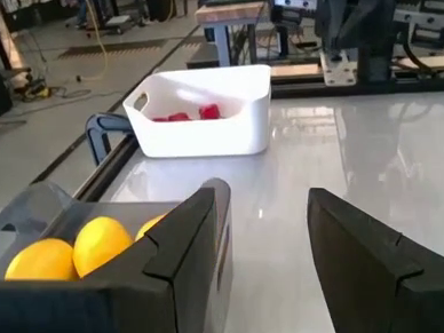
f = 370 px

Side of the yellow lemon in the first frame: left.
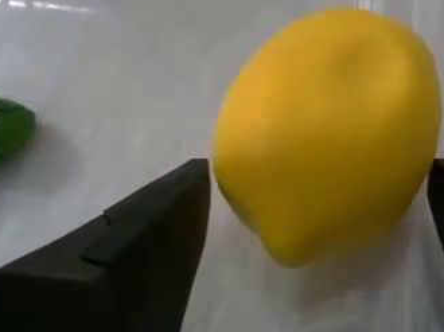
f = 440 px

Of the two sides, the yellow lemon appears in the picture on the right.
